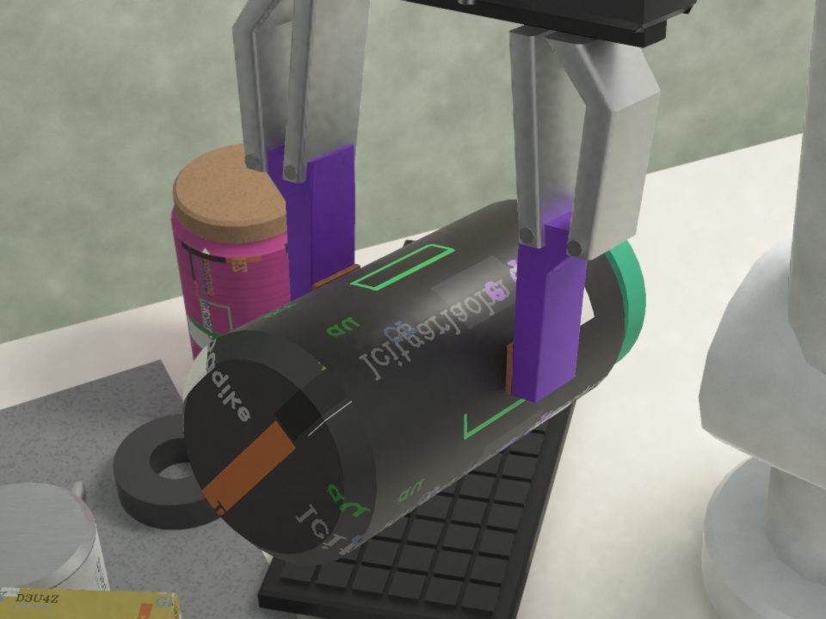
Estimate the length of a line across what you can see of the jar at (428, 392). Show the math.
Actual size: about 6.5 cm
Edge pixels: (365, 266), (468, 472)
Apparent size = sqrt((468 - 365)^2 + (472 - 266)^2) = 230 px
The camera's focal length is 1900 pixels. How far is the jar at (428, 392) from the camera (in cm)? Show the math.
Distance = focal length * actual size / apparent size = 1900 * 6.5 / 230 = 53.7 cm
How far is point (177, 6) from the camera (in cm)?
137.2
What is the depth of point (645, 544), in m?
0.996
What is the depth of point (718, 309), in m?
1.141
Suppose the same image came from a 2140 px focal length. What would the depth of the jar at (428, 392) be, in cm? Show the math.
Distance = focal length * actual size / apparent size = 2140 * 6.5 / 230 = 60.5 cm
